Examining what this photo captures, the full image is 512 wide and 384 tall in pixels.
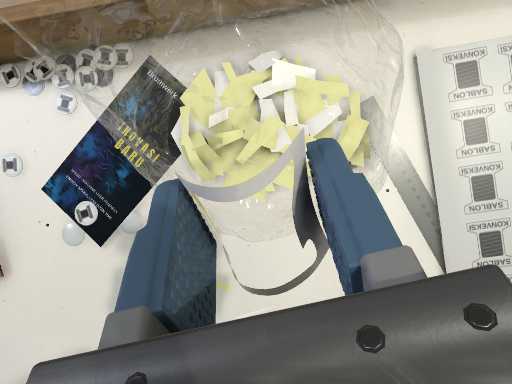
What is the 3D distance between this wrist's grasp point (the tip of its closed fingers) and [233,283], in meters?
0.269

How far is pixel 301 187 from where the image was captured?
0.389 feet

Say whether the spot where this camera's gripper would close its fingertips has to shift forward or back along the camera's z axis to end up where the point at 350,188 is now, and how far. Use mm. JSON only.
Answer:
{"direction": "back", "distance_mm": 38}

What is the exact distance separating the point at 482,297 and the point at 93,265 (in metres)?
0.412

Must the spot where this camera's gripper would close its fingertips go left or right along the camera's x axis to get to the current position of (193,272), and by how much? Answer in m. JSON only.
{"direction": "left", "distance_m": 0.020}

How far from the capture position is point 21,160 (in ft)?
1.312

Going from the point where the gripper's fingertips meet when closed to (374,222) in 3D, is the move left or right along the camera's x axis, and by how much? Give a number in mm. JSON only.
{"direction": "right", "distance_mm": 29}

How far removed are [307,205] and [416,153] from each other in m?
0.274

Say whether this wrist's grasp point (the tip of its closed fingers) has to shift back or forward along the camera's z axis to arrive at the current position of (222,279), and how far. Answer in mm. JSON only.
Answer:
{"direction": "forward", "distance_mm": 250}

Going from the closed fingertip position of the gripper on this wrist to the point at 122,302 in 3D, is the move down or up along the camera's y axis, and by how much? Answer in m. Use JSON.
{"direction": "down", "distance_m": 0.026}

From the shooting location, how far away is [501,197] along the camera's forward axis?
0.347 m

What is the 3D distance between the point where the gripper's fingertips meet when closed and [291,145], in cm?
3.6

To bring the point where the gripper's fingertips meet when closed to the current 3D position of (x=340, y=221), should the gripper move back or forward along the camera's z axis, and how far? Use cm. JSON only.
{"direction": "back", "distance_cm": 4.4}

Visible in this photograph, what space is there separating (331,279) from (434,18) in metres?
0.288

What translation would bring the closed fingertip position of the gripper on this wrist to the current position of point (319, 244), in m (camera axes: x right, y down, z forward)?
(0.025, 0.019, 0.006)

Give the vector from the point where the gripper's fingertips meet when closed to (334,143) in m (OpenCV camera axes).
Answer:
(0.025, -0.018, -0.020)

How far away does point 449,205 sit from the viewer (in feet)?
1.147

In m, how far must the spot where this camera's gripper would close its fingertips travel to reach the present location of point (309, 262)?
0.256

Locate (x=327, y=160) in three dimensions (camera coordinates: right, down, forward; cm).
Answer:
(2.2, -1.0, 10.5)

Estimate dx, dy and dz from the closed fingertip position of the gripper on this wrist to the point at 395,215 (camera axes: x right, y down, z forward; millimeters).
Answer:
(146, 22, 228)
